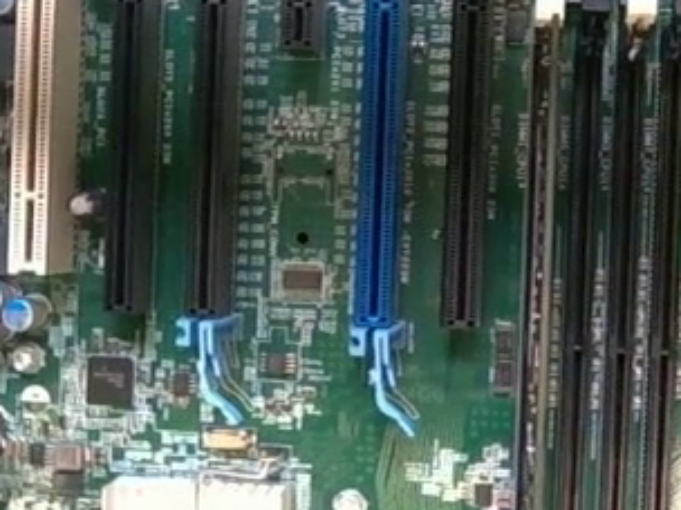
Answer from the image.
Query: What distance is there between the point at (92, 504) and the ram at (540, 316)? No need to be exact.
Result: A straight line from the point at (92, 504) to the ram at (540, 316) would be 5 in long.
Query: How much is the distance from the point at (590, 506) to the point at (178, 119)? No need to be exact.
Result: The distance separating the point at (590, 506) and the point at (178, 119) is roughly 5 in.
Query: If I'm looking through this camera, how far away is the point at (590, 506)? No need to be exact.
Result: The range from the camera to the point at (590, 506) is 8 in.
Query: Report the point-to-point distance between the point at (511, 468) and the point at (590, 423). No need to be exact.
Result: The distance separating the point at (511, 468) and the point at (590, 423) is roughly 1 in.
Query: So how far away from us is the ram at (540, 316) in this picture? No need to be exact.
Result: The ram at (540, 316) sits 8 in from the camera.
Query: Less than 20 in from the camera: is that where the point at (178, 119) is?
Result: Yep.
